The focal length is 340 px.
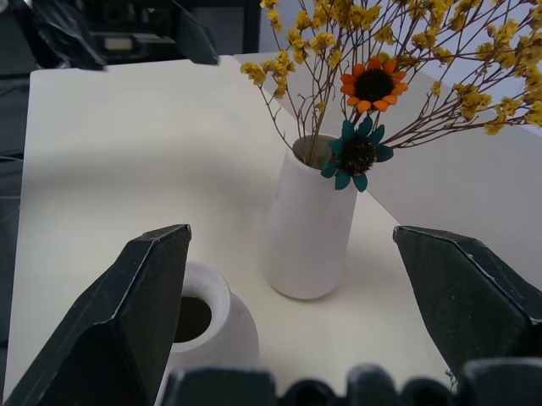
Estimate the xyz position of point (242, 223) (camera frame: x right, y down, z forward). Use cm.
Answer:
(-2.8, 2.4, 37.6)

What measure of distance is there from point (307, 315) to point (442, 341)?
0.24 metres

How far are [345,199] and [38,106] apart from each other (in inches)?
20.51

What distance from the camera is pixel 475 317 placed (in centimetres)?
6.7

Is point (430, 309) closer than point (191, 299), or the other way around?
point (430, 309)

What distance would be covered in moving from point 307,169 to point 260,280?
138mm

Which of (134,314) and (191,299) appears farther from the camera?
(191,299)

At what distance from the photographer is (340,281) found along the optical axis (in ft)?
1.10

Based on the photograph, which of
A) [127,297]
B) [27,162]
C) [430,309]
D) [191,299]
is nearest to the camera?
[127,297]

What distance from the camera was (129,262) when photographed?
0.07m

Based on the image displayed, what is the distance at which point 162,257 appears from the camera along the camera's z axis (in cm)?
7.7

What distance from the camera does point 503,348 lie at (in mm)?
61

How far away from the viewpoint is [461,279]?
0.237ft

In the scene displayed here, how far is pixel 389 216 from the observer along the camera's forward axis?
41.1 cm

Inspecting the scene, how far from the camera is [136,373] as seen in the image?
0.06 m

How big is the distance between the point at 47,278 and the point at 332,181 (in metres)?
0.27

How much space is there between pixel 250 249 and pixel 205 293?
0.18m

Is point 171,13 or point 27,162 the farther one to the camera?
point 27,162

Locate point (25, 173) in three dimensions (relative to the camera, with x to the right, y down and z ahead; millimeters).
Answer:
(-295, -35, 406)

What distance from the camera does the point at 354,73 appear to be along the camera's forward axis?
0.19m

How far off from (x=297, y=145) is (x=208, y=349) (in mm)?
170

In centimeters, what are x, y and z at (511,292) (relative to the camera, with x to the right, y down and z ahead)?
(4.5, 1.7, 6.2)

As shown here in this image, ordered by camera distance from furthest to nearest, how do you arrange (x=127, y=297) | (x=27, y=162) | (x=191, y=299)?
(x=27, y=162) > (x=191, y=299) > (x=127, y=297)
